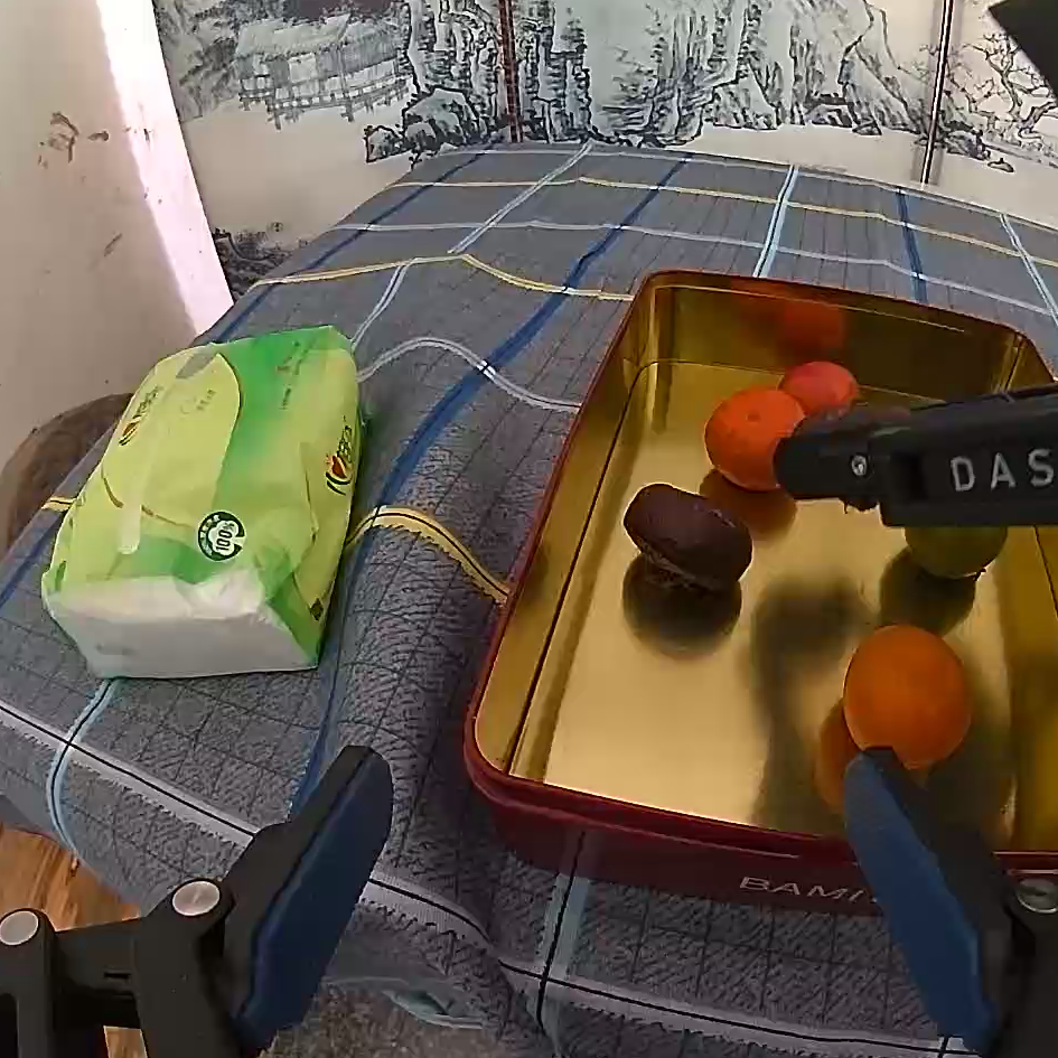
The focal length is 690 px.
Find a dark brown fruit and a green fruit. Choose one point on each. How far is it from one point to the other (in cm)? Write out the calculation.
Dark brown fruit: at (682, 535), depth: about 20.1 cm
Green fruit: at (944, 551), depth: about 21.3 cm
Offset across the image: about 9.1 cm
Depth offset = 21.3 - 20.1 = 1.2 cm
Straight-line distance = sqrt(offset across the image^2 + depth offset^2) = sqrt(9.1^2 + 1.2^2) = 9.2 cm
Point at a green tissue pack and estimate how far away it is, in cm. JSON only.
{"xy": [197, 551], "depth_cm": 18.3}
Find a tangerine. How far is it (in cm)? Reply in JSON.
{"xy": [906, 698], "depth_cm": 16.3}
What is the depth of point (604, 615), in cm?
21.9
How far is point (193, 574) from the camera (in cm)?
17.9
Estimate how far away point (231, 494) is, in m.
0.191
